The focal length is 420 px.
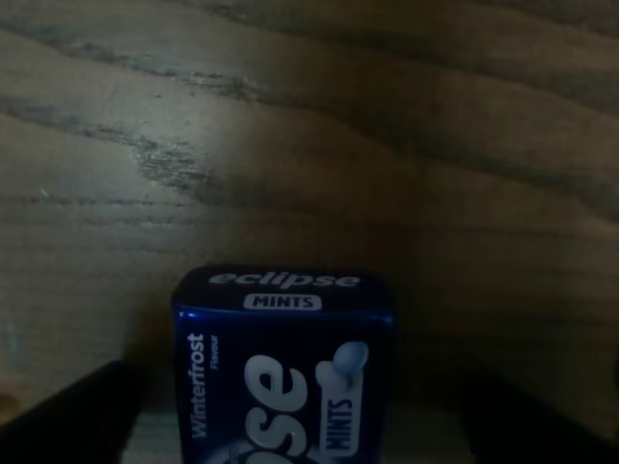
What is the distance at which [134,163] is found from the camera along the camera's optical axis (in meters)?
0.09

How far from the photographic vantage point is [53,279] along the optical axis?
93 mm

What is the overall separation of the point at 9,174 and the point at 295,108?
2.44 inches

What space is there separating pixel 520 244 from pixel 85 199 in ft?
0.31

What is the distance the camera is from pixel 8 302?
94mm

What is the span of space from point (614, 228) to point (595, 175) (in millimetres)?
13

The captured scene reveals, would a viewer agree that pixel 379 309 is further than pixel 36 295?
No

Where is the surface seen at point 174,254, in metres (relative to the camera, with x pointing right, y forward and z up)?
(-0.029, 0.092, -0.005)

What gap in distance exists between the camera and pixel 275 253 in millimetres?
92

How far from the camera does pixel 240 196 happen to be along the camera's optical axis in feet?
0.29

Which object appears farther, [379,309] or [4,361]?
[4,361]

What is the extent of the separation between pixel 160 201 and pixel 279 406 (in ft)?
0.16

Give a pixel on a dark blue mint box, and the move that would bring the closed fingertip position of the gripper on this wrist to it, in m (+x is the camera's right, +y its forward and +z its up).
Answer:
(284, 367), offset (-0.003, -0.027, 0.008)

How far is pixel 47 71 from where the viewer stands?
8.3 centimetres

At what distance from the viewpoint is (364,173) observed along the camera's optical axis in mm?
88

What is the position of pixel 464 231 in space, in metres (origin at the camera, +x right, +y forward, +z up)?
(0.033, 0.091, 0.000)

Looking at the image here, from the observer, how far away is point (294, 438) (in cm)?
7.5
